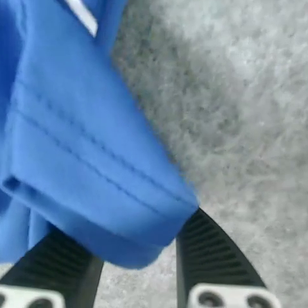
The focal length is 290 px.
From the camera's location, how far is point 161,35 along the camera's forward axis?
9.9 cm

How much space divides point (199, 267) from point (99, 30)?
0.08 meters

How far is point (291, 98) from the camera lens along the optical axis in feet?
0.36

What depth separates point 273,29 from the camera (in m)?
0.10

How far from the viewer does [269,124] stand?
115 millimetres

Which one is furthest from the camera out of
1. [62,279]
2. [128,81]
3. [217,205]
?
[217,205]

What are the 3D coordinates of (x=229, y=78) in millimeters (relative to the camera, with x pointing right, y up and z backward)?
(27, 27, -106)

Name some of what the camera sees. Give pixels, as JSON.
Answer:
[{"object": "blue shirt", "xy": [61, 147]}]

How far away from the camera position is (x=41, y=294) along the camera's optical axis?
0.07 metres

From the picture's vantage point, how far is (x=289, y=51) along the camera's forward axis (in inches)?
3.92

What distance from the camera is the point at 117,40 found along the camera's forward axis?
10.0 centimetres

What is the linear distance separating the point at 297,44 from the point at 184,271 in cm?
8.2

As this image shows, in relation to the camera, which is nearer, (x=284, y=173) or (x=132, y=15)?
(x=132, y=15)

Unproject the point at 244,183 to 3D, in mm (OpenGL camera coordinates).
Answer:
(41, -13, -131)

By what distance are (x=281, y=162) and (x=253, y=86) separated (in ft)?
0.12

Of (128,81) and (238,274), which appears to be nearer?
(238,274)

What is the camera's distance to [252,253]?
0.16 meters

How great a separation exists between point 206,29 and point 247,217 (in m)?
0.09
